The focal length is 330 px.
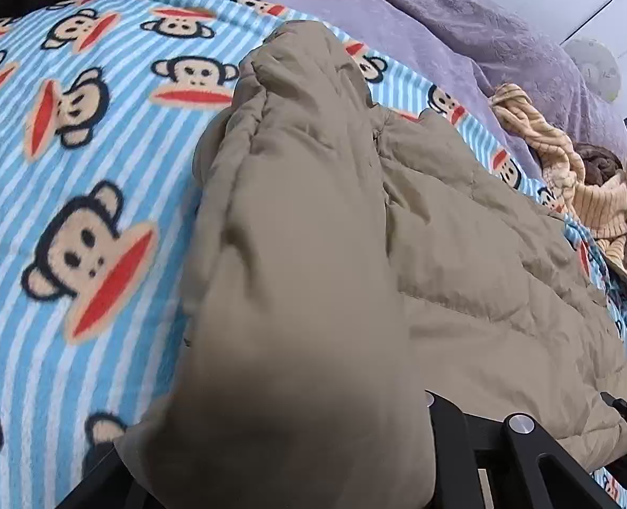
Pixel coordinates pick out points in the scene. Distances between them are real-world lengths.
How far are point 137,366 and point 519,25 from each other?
978 millimetres

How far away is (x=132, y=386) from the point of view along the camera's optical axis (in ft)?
0.452

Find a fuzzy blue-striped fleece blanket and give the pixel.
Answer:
[44, 188]

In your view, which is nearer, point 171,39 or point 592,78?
point 171,39

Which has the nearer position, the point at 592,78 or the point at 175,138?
the point at 175,138

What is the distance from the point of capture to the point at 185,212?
18.8 cm

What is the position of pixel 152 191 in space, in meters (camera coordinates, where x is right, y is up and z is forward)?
(-0.100, 0.038, 0.182)

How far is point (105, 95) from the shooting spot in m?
0.181

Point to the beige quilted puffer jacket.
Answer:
(314, 230)

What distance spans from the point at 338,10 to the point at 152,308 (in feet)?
1.694

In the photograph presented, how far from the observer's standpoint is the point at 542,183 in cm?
51.2

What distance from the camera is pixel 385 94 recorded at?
0.353 m

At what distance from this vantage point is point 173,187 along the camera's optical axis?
18.9 cm

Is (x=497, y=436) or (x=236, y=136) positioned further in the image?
(x=236, y=136)

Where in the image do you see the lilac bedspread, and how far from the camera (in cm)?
[441, 13], 61.9 cm

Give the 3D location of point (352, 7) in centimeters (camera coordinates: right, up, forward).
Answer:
(6.1, 44.2, 46.0)

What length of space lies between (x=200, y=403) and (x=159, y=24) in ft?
1.130

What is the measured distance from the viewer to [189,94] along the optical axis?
0.216 meters

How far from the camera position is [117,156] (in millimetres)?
175

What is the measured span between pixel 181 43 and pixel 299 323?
300 mm
